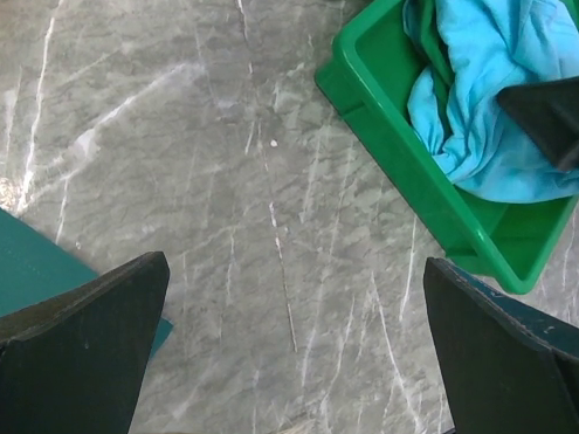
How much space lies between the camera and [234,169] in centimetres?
31.3

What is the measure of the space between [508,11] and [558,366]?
0.331 metres

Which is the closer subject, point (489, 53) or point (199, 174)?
point (199, 174)

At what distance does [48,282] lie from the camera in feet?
0.821

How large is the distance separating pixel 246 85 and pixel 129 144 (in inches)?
3.57

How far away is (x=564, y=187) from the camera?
361mm

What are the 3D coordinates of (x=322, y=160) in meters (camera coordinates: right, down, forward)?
(0.025, -0.042, 0.345)

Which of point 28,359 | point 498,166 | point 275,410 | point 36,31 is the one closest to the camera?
point 28,359

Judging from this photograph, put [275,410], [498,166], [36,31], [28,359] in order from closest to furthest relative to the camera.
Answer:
[28,359]
[36,31]
[275,410]
[498,166]

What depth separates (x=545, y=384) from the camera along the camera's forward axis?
69 mm

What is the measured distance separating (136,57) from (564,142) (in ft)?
0.894

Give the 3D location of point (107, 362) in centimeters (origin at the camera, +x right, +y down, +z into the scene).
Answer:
(-4.3, 3.4, 11.0)

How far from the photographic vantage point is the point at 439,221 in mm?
363

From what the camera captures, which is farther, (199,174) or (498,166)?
(498,166)

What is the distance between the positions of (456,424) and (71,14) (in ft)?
0.953

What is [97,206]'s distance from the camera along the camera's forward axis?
0.273 metres

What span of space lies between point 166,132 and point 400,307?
223 mm

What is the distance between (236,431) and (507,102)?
0.287m

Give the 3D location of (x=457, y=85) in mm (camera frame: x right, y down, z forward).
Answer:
(127, -99, 336)

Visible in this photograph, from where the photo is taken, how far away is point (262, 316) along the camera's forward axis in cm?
31.4

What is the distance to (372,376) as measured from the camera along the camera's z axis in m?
0.351

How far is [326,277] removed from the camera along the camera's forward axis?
34.0cm
